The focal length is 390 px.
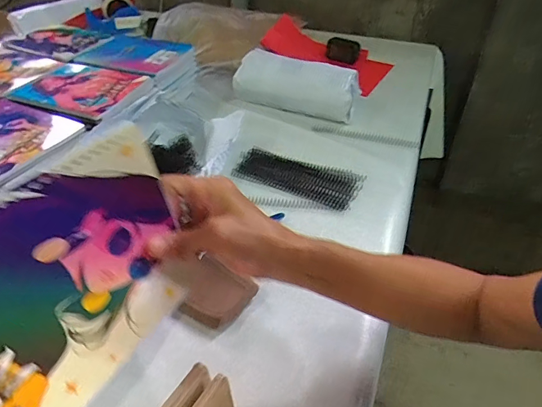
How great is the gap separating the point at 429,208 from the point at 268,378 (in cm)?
136.2

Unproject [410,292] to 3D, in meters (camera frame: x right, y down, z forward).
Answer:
(0.126, 0.080, 0.355)

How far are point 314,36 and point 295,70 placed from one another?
18.40 inches

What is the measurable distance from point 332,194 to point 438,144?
0.918 m

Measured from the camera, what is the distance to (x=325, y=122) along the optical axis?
2.769 ft

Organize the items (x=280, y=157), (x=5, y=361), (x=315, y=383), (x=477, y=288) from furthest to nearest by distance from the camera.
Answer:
(x=280, y=157), (x=315, y=383), (x=477, y=288), (x=5, y=361)

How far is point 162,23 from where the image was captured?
100.0 cm

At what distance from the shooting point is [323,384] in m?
0.418

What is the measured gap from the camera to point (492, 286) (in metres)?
0.369

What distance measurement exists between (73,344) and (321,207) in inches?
16.89

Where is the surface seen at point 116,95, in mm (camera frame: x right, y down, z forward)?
(-268, -188, 680)

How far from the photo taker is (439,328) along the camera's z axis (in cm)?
37.3

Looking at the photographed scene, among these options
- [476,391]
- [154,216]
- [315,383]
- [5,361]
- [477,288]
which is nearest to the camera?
[5,361]

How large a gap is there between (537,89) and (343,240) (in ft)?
3.184

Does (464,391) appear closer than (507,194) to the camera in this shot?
Yes

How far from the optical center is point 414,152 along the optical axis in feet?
2.420

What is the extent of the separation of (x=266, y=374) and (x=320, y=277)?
6.31 inches

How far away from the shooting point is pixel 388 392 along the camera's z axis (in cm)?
118.9

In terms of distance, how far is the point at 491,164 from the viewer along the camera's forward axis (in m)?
1.405

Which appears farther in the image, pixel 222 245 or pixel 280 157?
pixel 280 157

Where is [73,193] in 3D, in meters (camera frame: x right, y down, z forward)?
(-0.121, -0.006, 0.239)

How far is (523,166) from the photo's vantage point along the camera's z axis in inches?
54.33

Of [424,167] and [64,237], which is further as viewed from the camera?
[424,167]
